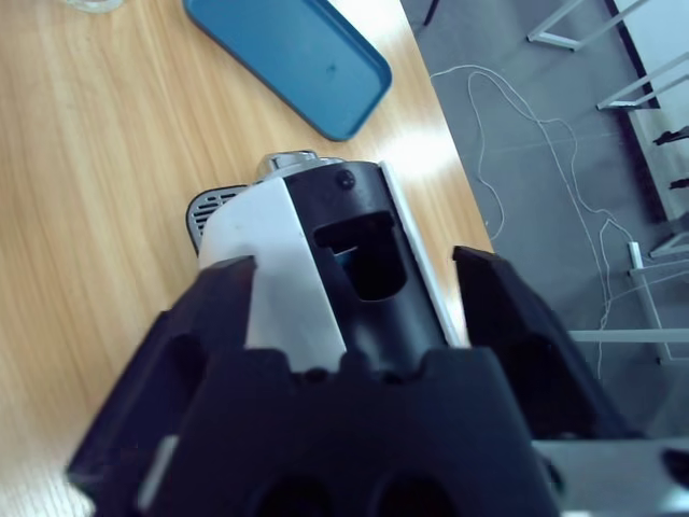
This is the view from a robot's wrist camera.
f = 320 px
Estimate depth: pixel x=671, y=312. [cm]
253.3 centimeters.
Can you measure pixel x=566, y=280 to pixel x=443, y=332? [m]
2.189 meters.
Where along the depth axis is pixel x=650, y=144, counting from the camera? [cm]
272.8 centimeters.
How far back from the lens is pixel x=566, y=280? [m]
1.936 meters.
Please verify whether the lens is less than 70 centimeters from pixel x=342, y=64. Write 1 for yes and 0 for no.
1
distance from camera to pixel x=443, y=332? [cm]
14.1 centimeters.
